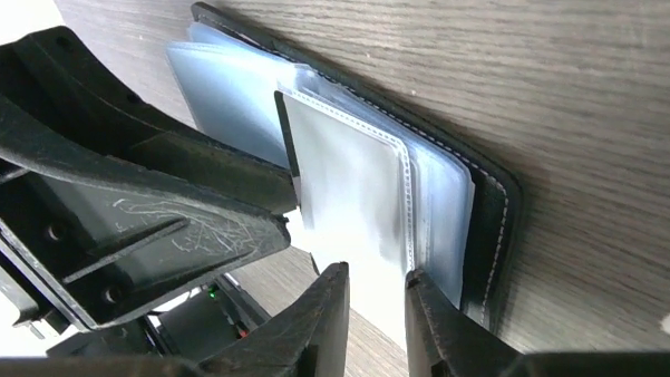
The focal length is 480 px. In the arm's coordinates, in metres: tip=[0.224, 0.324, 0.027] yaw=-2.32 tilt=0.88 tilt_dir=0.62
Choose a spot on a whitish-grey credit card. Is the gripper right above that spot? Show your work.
Whitish-grey credit card: pixel (349, 184)
Where the gripper would land: (418, 249)
Offset right in the image ≈ -0.023 m
Offset up in the image ≈ 0.019 m
Image right, in the arm's axes = (cos(yaw), sin(yaw)) = (cos(-2.32), sin(-2.32)) = (-0.681, -0.732)
Image up, in the arm's axes = (-sin(yaw), cos(yaw)) = (0.732, -0.681)
Move = offset right · image right + offset up · image up = -0.023 · (-0.681, -0.732) + 0.019 · (0.732, -0.681) = (0.030, 0.004) m
Target = tip + move = (0.224, 0.324) + (0.030, 0.004) = (0.254, 0.328) m
Distance to move = √(0.030² + 0.004²) = 0.030 m
Lined up (within 0.02 m)? 0.030 ≥ 0.02, so no
